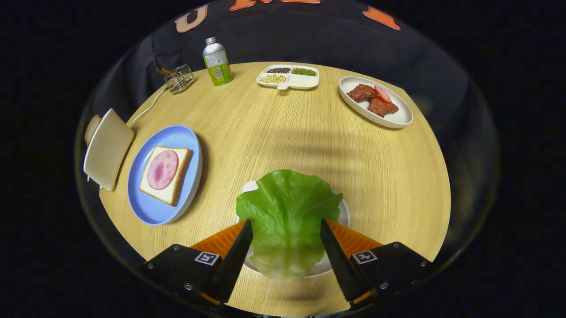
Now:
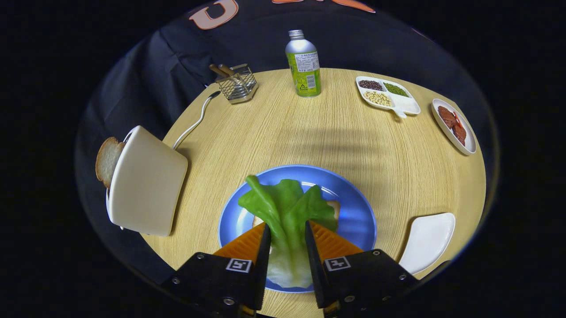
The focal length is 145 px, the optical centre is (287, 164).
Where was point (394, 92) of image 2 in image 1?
[299, 73]
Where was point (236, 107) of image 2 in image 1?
[175, 96]
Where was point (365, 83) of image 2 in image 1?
[273, 70]
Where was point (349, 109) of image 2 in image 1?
[241, 90]
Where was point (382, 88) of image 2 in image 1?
[288, 71]
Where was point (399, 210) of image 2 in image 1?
[242, 164]
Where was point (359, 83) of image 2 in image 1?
[268, 70]
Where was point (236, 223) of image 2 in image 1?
[142, 169]
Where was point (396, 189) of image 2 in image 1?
[244, 146]
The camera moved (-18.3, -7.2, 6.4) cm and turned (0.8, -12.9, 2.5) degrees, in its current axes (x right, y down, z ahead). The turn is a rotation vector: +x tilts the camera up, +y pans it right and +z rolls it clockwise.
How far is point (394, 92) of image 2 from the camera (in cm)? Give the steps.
In image 1: (299, 73)
Lens distortion: too large to triangulate
Depth by eye ~ 24.4 cm
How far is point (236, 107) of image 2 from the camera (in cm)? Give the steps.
In image 1: (175, 96)
Lens distortion: too large to triangulate
Depth by eye ~ 36.0 cm
